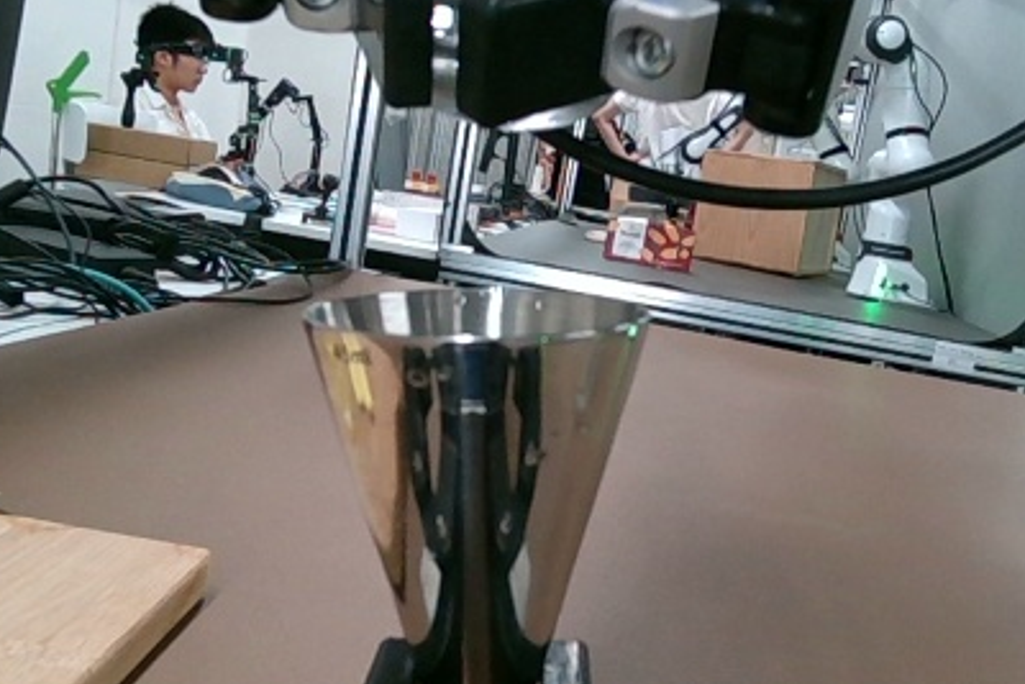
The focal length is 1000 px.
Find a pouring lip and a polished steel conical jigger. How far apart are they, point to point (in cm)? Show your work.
Pouring lip: pixel (436, 313), depth ≈ 14.1 cm
Polished steel conical jigger: pixel (475, 400), depth ≈ 11.2 cm
Offset in the image plane ≈ 1.3 cm
Depth offset = 14.1 − 11.2 = 2.9 cm
Straight-line distance = √(offset in the image plane² + depth offset²) = √(1.3² + 2.9²) = 3.2 cm
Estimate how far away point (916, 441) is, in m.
0.91
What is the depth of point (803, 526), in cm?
60.1
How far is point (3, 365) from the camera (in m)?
0.65
